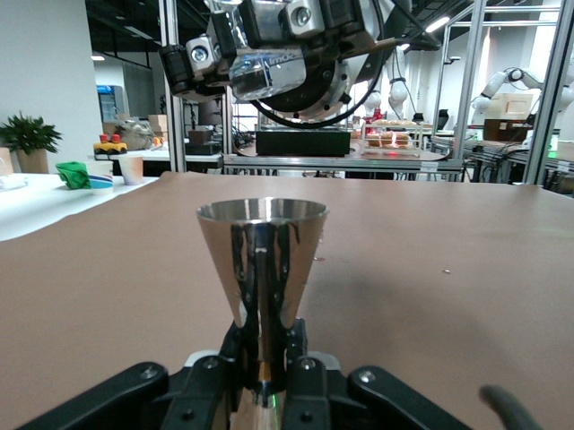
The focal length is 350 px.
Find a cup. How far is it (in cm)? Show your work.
Pixel: (100, 170)
Edges: (89, 177), (112, 177)
Size in the image = 112 - 89 = 23 px
Real size ≈ 5.8 cm
Distance = focal length · real size / size in the image = 350 · 5.8 / 23 = 88.3 cm
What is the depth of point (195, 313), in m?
0.361
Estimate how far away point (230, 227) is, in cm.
10.6
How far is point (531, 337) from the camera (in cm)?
33.1
